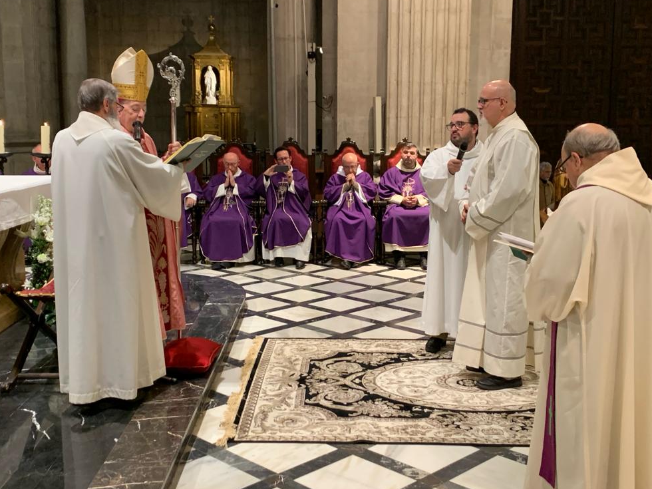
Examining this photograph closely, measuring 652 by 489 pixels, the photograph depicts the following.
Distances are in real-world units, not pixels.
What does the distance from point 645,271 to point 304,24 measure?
29.2ft

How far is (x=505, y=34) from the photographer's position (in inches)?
376

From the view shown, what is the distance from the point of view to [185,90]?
1315 cm

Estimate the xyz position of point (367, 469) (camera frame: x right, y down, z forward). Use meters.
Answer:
(0.19, 1.02, 3.19)

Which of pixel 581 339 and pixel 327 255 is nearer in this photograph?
pixel 581 339

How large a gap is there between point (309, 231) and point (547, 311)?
5.98 meters

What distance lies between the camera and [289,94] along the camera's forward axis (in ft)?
34.5

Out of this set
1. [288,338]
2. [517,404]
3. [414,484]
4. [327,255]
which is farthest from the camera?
[327,255]

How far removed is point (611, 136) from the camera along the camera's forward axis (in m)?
2.45

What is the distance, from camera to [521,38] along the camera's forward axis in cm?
985

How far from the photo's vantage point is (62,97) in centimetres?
1159

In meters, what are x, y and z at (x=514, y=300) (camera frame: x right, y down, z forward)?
(1.06, 0.31, 3.95)

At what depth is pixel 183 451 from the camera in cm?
333

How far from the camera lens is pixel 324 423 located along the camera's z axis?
12.1 ft

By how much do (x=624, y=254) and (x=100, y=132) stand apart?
2.36m

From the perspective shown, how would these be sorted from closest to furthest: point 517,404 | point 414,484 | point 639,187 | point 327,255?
point 639,187 < point 414,484 < point 517,404 < point 327,255

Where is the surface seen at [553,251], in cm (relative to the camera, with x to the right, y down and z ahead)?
(77, 2, 238)

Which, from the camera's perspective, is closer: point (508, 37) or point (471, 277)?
point (471, 277)

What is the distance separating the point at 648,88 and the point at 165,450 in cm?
940

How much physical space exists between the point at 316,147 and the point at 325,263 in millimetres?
2924

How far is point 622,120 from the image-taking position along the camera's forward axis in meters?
10.2

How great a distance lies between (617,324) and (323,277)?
17.5ft

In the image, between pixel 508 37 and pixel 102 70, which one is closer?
pixel 508 37
